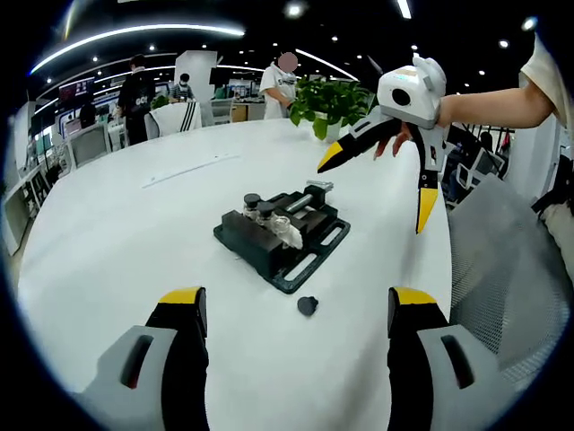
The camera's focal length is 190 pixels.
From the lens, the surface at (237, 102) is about 4485 mm away.
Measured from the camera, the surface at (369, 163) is 595 mm away.
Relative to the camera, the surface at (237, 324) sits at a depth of 142 mm.
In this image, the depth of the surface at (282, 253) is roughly 187 mm.
